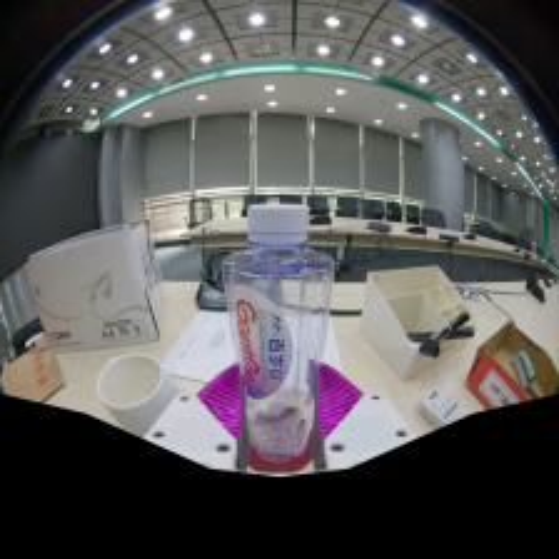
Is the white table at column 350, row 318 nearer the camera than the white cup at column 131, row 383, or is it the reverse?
the white cup
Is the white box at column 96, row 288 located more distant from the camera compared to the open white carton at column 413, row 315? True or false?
false
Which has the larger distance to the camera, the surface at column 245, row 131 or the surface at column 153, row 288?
the surface at column 245, row 131
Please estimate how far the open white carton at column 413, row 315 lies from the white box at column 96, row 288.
0.6 m
